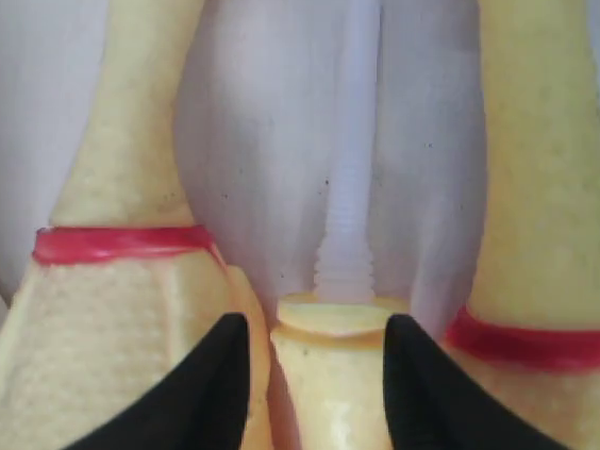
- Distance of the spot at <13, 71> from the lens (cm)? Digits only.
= 20.9
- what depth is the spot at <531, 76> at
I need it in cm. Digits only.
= 11.9
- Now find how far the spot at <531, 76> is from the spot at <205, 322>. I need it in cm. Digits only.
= 10.2
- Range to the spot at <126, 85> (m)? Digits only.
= 0.151
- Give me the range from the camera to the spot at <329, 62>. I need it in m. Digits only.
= 0.171
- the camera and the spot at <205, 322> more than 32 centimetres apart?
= No.
